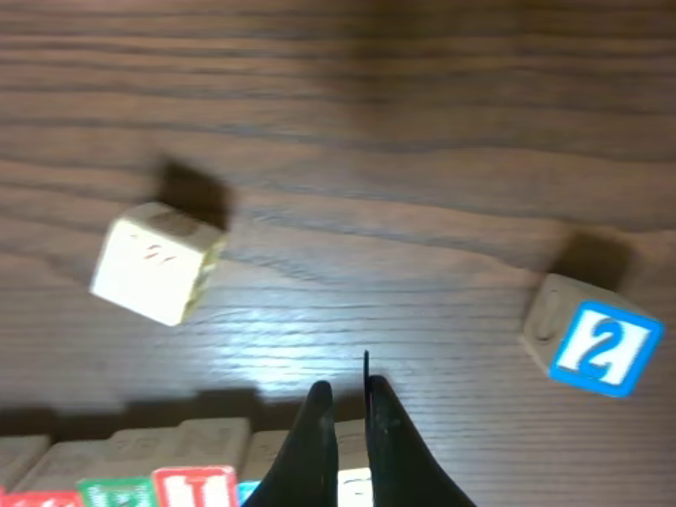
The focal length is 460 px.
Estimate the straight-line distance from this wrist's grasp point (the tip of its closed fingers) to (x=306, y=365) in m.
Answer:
0.096

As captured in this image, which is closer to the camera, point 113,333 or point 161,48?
point 161,48

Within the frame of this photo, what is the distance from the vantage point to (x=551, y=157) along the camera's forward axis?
0.541 feet

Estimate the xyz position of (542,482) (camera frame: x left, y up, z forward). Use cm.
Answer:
(-9.0, -10.1, 20.0)

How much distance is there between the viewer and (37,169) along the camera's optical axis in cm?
17.3

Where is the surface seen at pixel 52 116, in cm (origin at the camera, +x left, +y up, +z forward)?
(10.5, 5.1, 16.7)

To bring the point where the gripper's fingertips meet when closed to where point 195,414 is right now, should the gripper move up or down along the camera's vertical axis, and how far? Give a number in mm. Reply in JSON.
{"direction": "down", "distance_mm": 35}

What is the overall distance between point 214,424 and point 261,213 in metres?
0.092

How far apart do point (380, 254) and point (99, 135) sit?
0.375 ft

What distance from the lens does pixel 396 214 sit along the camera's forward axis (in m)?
0.172

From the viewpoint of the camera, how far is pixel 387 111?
0.163 metres

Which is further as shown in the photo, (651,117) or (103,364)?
(103,364)

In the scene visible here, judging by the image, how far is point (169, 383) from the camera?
19.4 centimetres

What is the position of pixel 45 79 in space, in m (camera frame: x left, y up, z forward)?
(0.106, 0.063, 0.164)

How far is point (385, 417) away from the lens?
0.074 m

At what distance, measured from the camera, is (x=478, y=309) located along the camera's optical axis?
0.181 meters

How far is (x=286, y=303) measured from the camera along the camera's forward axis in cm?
18.3

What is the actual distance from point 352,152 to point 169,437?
5.43 inches

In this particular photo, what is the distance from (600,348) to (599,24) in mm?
110

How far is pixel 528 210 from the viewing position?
170mm

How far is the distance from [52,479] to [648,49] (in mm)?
273

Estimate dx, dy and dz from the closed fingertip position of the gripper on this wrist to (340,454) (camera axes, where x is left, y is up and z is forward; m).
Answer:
(-0.001, -0.043, 0.082)

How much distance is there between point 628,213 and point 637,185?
0.011m

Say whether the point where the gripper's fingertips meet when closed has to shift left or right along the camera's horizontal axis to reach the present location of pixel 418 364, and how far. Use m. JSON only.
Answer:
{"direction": "right", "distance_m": 0.033}

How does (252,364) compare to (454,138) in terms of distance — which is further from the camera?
(252,364)
